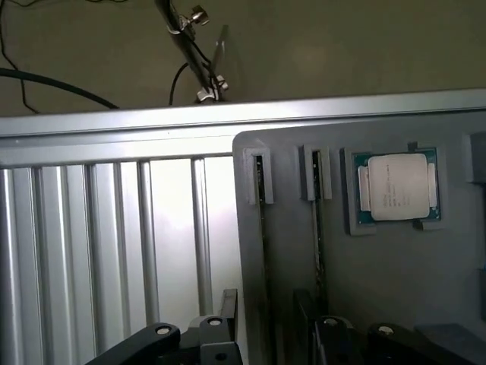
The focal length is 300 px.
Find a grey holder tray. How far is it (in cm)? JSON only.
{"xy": [395, 288], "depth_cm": 20.4}
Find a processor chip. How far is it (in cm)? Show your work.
Pixel: (396, 187)
Edges: (397, 153), (399, 219)
Apparent size = √((399 - 397)² + (219 - 153)²) = 66 px
True size ≈ 4.2 cm
Depth = focal length · true size / apparent size = 300 · 4.2 / 66 = 19.1 cm
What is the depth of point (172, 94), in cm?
105.2
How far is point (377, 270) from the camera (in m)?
0.204
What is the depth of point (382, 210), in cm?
19.1
